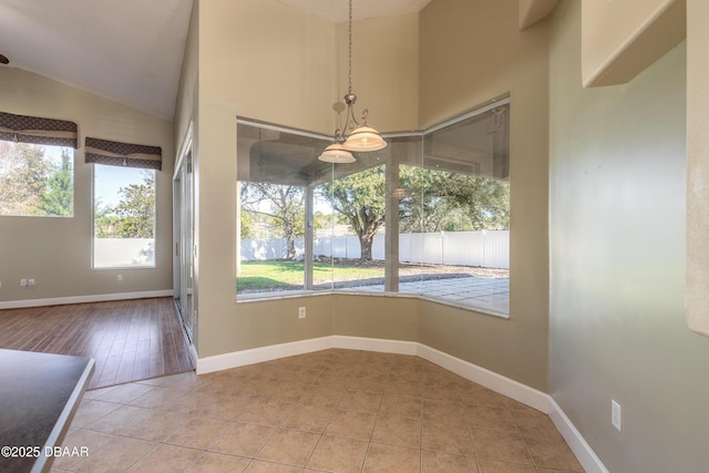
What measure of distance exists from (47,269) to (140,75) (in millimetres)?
3708

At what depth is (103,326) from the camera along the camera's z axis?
4426 millimetres

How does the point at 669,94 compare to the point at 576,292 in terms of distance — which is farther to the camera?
the point at 576,292

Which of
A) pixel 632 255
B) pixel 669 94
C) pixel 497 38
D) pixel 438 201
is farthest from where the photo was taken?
pixel 438 201

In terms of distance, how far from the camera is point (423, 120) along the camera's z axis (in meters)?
3.45

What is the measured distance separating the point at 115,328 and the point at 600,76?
5.57 m

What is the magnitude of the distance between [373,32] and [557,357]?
3.63 metres

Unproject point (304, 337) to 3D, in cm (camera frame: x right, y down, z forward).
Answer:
(-56, 111, 352)

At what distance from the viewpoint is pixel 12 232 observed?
5281 millimetres

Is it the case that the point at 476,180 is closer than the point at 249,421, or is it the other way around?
the point at 249,421

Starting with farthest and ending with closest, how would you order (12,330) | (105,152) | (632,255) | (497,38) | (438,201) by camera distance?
(105,152) → (12,330) → (438,201) → (497,38) → (632,255)

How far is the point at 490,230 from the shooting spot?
9.34 ft

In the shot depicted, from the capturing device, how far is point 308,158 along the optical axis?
3.74 metres

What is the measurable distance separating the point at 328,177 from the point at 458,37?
194 centimetres

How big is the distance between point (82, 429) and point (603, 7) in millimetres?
3502

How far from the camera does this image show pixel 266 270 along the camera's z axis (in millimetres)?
3473

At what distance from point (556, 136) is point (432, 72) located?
161cm

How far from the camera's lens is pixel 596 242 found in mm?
1734

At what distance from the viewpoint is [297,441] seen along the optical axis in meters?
1.98

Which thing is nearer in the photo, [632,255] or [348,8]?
[632,255]

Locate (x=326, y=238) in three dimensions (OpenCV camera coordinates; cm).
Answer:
(-34, 3, 385)

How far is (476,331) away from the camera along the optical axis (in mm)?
2824

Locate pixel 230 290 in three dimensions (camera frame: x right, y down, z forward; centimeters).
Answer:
(-120, 53, 310)
